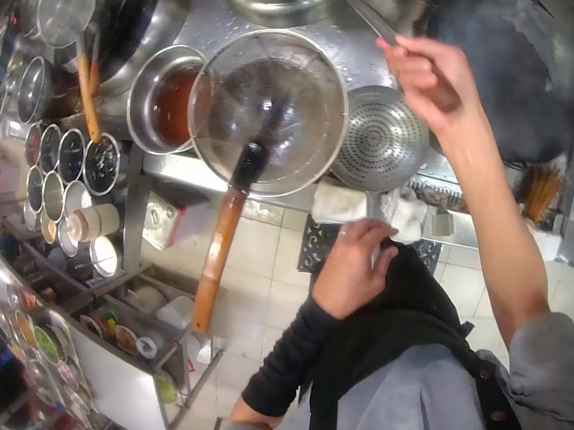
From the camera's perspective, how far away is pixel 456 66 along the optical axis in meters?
0.233

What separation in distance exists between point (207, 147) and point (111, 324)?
4.054 ft

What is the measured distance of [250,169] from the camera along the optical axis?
0.534m

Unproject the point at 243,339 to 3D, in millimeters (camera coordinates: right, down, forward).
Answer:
(-308, 783, 1744)

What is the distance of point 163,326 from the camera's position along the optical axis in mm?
1344

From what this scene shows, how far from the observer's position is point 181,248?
166.7cm

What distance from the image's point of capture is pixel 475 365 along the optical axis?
9.45 inches

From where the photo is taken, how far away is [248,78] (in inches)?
19.83

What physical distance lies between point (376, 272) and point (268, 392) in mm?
233

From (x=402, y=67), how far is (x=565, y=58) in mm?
639

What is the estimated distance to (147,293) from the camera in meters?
1.508

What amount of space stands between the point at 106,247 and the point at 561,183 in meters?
1.403

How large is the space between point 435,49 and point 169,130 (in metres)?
0.738

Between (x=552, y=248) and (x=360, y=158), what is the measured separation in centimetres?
63.2

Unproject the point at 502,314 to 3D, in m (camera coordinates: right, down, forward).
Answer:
(0.269, 0.138, 0.287)

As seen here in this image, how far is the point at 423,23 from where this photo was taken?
0.496 metres

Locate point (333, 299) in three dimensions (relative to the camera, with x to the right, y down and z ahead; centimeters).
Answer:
(5.4, 10.5, 35.1)

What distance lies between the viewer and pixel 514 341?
24.4cm
